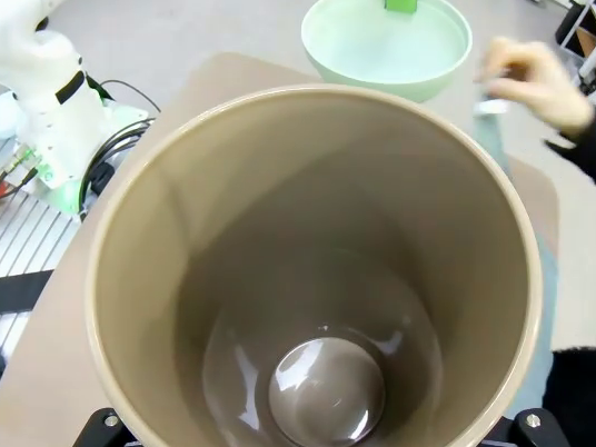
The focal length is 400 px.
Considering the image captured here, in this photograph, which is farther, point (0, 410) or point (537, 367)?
point (537, 367)

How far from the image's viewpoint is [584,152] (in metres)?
0.338

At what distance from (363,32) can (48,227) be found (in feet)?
1.897

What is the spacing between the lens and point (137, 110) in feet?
2.307

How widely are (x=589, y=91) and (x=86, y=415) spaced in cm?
283.2

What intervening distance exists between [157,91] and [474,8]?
7.220 ft

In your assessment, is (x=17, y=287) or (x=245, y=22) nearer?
(x=17, y=287)

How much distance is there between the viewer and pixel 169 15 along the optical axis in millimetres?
2004

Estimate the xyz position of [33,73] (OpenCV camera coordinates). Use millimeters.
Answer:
(-350, -199, 429)

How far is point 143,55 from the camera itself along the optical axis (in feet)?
6.007

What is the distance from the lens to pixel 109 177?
0.606m

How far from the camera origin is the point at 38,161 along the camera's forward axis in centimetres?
57.2

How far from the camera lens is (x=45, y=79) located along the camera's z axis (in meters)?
0.450

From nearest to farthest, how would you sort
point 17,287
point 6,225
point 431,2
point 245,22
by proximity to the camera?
point 431,2 → point 17,287 → point 6,225 → point 245,22

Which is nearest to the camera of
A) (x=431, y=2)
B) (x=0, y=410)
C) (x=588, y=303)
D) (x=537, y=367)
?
(x=431, y=2)

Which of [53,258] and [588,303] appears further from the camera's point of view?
[588,303]

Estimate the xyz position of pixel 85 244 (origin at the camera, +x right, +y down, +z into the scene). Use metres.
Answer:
(-0.252, 0.022, 0.433)

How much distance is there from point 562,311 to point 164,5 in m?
2.578

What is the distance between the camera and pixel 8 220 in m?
0.586

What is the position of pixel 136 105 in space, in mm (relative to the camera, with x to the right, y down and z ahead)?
(-722, -529, 1652)

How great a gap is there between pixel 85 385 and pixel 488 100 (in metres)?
0.498

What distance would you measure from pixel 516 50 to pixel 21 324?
0.741 m

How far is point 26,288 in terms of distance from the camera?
0.527m
